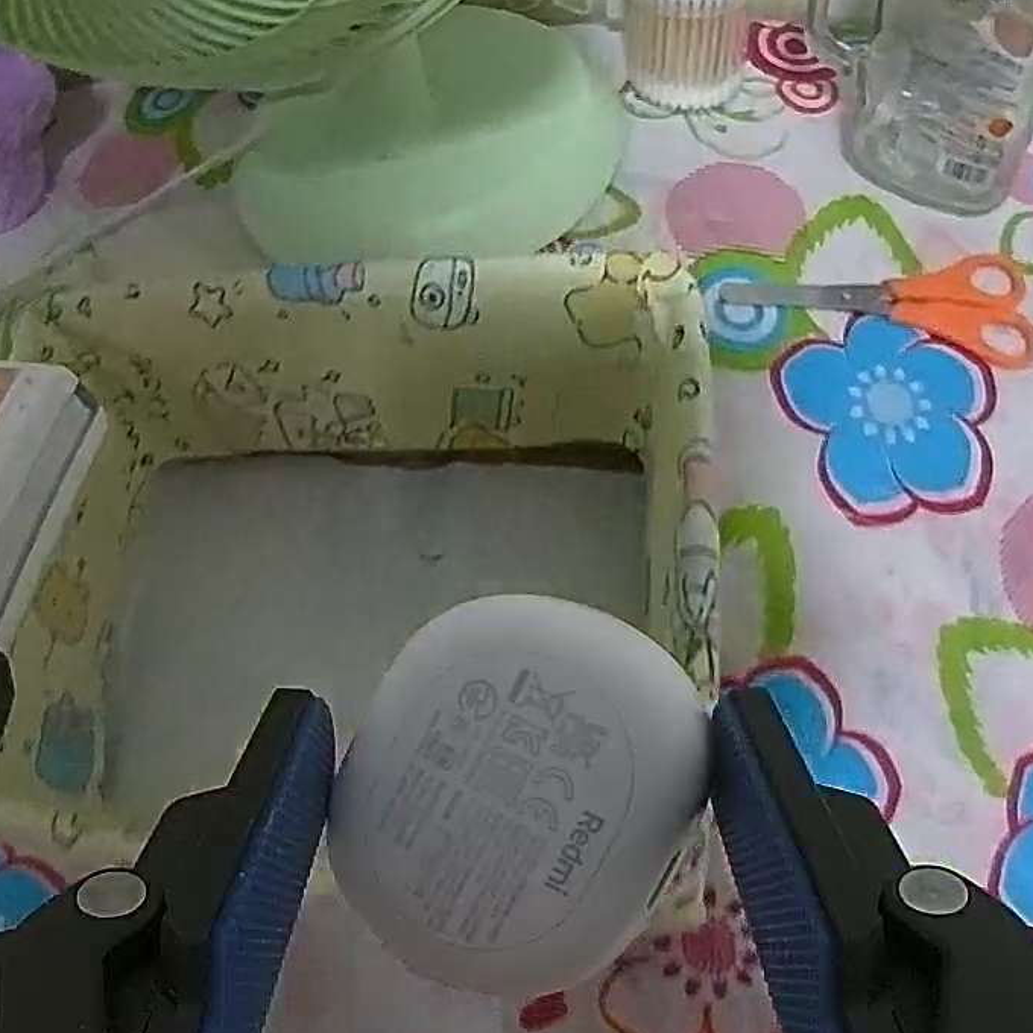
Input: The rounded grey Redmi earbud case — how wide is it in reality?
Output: 1.7 in
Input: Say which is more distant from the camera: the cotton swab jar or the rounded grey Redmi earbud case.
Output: the cotton swab jar
